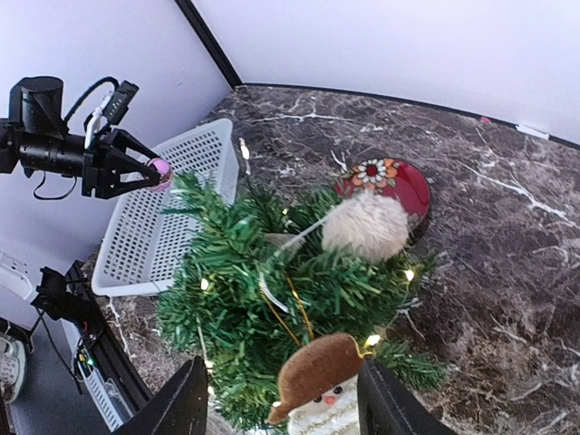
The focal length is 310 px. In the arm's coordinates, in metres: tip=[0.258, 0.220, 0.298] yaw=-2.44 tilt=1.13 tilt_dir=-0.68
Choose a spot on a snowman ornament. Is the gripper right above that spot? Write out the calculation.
Snowman ornament: at (317, 380)
Spot straight below the gripper: (329, 389)
Error right in the picture: about -0.004 m
Error up in the picture: about 0.005 m
Picture right, in the arm's axes = (cos(yaw), sin(yaw)) = (cos(-2.44), sin(-2.44)) = (-0.764, -0.645)
Picture up, in the arm's axes = (-sin(yaw), cos(yaw)) = (0.645, -0.764)
Move = error right * picture right + error up * picture up = -0.004 * (-0.764, -0.645) + 0.005 * (0.645, -0.764) = (0.006, -0.001) m
Target = tip + move = (0.258, 0.220) + (0.006, -0.001) = (0.264, 0.219) m
Distance to move = sqrt(0.006^2 + (-0.001)^2) = 0.006 m
Lined up (within 0.02 m)? 0.006 < 0.02, so yes
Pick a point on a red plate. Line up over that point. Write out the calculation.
Red plate: at (391, 177)
Spot straight below the gripper: (329, 389)
Error right in the picture: about 0.076 m
Error up in the picture: about 0.317 m
Picture right, in the arm's axes = (cos(yaw), sin(yaw)) = (cos(-2.44), sin(-2.44)) = (-0.764, -0.645)
Picture up, in the arm's axes = (-sin(yaw), cos(yaw)) = (0.645, -0.764)
Move = error right * picture right + error up * picture up = 0.076 * (-0.764, -0.645) + 0.317 * (0.645, -0.764) = (0.146, -0.291) m
Target = tip + move = (0.258, 0.220) + (0.146, -0.291) = (0.404, -0.071) m
Distance to move = sqrt(0.146^2 + (-0.291)^2) = 0.326 m
Lined up before the move (within 0.02 m)? 0.326 >= 0.02, so no
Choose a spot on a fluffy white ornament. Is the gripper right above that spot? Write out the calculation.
Fluffy white ornament: at (367, 224)
Spot straight below the gripper: (329, 389)
Error right in the picture: about 0.032 m
Error up in the picture: about 0.091 m
Picture right, in the arm's axes = (cos(yaw), sin(yaw)) = (cos(-2.44), sin(-2.44)) = (-0.764, -0.645)
Picture up, in the arm's axes = (-sin(yaw), cos(yaw)) = (0.645, -0.764)
Move = error right * picture right + error up * picture up = 0.032 * (-0.764, -0.645) + 0.091 * (0.645, -0.764) = (0.034, -0.090) m
Target = tip + move = (0.258, 0.220) + (0.034, -0.090) = (0.292, 0.130) m
Distance to move = sqrt(0.034^2 + (-0.090)^2) = 0.096 m
Lined up (within 0.02 m)? 0.096 >= 0.02, so no
